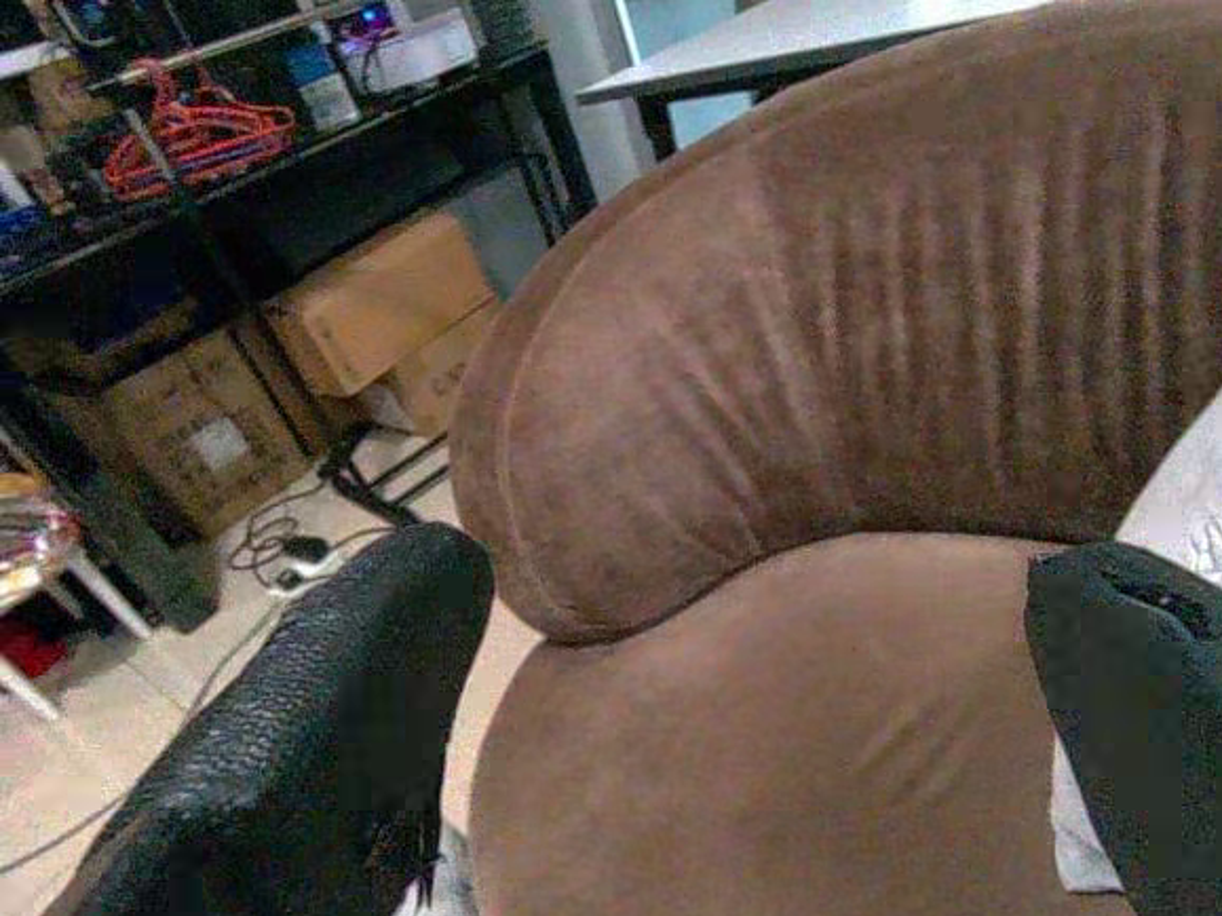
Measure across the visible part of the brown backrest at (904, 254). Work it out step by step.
Real size ≈ 38.5 cm
Edges: (865, 62), (961, 529)
Apparent size = √((961 - 865)² + (529 - 62)²) = 477 px
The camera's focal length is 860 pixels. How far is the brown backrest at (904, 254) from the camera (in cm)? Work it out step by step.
Depth = focal length × real size / apparent size = 860 × 38.5 / 477 = 69.4 cm
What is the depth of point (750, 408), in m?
0.714
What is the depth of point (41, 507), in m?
1.515
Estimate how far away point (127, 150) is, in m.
1.474
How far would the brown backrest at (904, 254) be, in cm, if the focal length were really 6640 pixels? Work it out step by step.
Depth = focal length × real size / apparent size = 6640 × 38.5 / 477 = 535.9 cm
